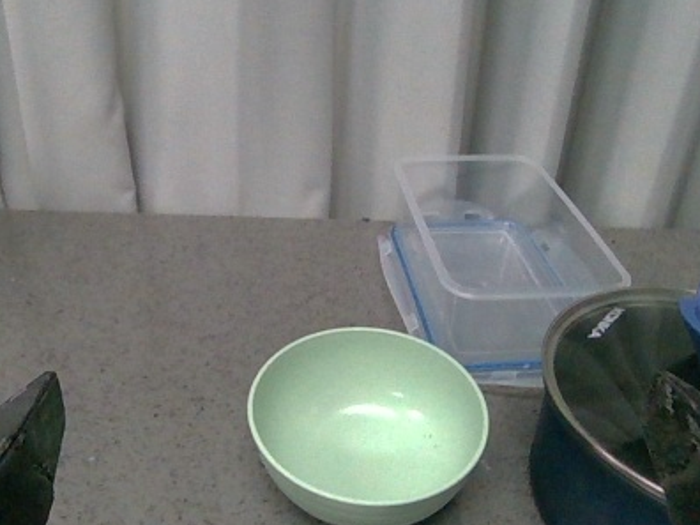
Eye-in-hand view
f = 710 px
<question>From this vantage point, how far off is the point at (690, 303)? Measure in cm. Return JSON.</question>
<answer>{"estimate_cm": 35}</answer>
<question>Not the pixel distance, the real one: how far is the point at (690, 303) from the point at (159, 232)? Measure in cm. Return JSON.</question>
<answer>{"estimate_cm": 45}</answer>
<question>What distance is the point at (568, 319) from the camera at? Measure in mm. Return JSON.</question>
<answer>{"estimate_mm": 410}</answer>
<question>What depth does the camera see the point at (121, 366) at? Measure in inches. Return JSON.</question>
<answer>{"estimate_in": 19}</answer>
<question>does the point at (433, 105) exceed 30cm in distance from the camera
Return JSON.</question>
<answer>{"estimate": true}</answer>
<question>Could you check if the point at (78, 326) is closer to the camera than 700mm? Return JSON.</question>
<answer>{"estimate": true}</answer>
